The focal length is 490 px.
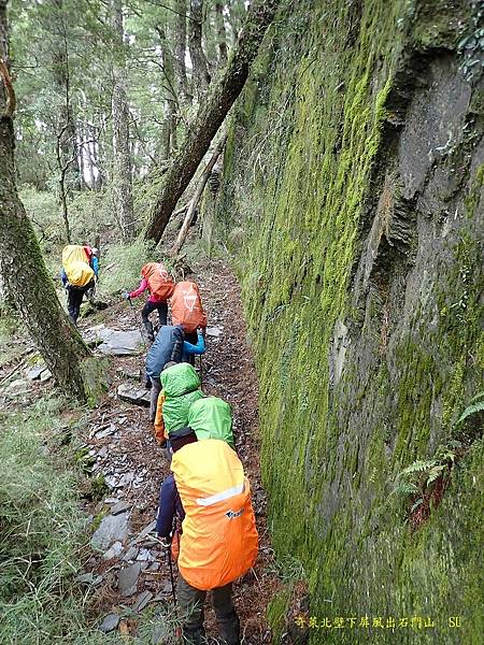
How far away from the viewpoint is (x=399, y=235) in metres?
2.82

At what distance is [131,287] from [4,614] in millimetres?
8672

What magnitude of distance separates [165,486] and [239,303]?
19.6ft

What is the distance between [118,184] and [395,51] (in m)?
12.0

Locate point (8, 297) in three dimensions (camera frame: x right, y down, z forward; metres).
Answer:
(-4.42, -0.48, 9.23)

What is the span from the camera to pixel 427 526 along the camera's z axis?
219 cm

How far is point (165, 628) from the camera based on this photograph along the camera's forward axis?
4.20m

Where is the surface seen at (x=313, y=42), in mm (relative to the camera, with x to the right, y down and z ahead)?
(893, -3497, 6105)

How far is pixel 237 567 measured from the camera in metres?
3.69

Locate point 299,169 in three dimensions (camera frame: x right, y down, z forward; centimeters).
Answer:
(70, -186, 594)

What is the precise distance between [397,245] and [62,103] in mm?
14427

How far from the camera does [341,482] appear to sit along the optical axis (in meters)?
3.35

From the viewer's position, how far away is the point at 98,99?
16531mm

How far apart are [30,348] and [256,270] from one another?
16.8 feet

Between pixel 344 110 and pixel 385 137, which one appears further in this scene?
pixel 344 110

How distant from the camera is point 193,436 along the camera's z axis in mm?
5309

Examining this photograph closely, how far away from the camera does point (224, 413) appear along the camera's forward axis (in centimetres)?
455

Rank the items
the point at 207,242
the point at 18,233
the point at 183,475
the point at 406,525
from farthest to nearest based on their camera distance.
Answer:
the point at 207,242 > the point at 18,233 > the point at 183,475 > the point at 406,525

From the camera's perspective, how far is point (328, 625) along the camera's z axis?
3.24 metres

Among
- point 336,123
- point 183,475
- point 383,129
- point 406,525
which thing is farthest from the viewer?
point 336,123

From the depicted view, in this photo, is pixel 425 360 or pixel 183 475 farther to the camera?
pixel 183 475

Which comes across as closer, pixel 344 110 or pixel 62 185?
pixel 344 110

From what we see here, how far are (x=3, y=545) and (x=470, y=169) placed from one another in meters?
4.89
